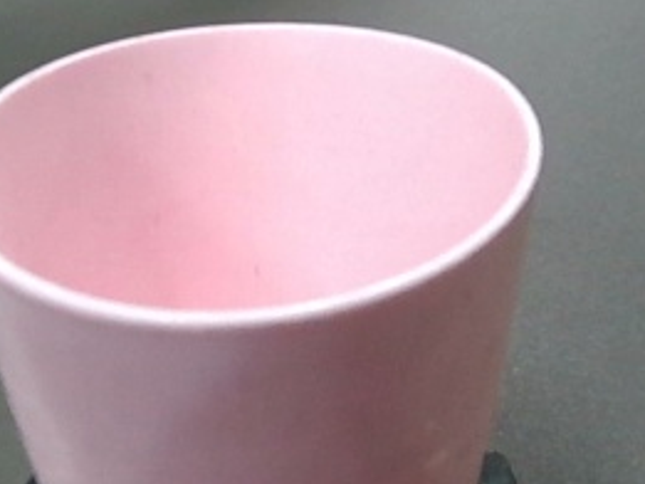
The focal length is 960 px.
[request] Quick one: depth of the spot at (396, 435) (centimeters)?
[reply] 9.9 cm
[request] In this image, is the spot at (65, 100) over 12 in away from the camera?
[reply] No
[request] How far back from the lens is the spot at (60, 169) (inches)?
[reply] 5.3 in
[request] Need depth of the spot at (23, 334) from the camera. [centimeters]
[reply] 9.2 cm
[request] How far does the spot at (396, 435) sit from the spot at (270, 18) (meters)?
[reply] 0.343 m
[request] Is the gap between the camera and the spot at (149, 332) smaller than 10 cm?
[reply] Yes
